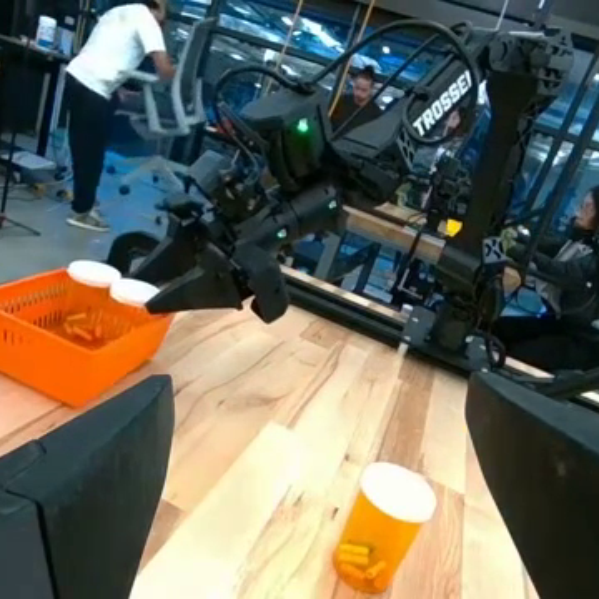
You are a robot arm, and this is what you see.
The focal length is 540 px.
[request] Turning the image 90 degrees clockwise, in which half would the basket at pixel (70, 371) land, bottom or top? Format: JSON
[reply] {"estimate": "top"}
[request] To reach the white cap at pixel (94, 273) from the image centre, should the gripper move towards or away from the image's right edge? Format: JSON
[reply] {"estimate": "away from"}
